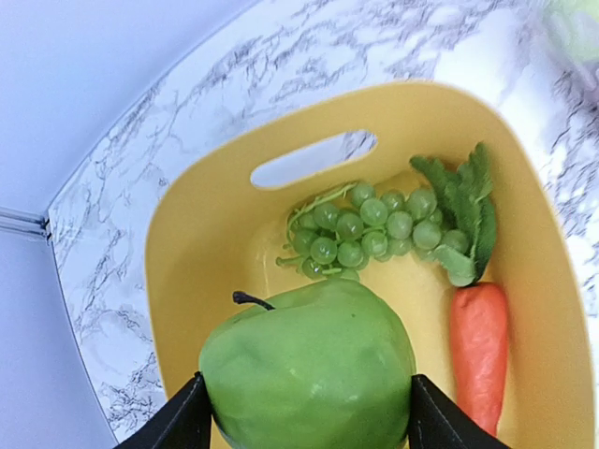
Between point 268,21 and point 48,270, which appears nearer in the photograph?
point 268,21

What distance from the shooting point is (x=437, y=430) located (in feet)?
0.200

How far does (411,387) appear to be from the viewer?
0.081 metres

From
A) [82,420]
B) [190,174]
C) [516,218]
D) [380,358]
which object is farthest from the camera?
[82,420]

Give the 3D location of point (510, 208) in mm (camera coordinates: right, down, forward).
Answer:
(109, -12, 143)

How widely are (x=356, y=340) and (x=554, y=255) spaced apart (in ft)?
0.359

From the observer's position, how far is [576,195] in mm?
195

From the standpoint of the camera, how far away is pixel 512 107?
0.731 ft

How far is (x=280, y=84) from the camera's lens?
29.8 centimetres

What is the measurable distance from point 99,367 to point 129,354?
0.072 metres

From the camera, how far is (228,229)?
22.2 cm

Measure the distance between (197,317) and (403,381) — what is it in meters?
0.153

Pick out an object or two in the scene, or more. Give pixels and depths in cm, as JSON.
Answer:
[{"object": "yellow bin", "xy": [187, 243], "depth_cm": 19.0}, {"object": "carrot", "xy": [479, 360], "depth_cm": 16.9}, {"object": "green apple", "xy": [307, 369], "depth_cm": 6.5}]

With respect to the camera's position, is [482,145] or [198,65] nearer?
[482,145]

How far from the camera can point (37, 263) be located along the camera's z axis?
1.348 ft

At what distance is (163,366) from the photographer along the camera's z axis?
0.501 feet

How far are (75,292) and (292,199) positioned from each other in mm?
355

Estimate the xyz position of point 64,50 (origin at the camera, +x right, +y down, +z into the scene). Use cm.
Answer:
(-29.5, -22.1, 26.4)
